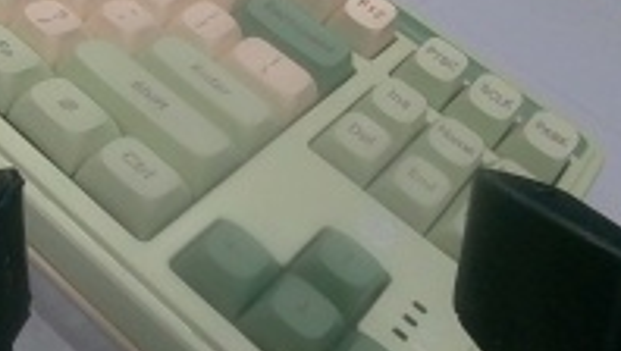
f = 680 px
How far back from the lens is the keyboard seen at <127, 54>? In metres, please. 0.178
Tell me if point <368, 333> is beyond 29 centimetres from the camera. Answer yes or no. No.
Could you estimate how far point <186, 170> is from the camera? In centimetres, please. 16.0
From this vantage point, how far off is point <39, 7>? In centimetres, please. 17.1
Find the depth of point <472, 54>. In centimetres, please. 24.2
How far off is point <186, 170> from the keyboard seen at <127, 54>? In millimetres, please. 41
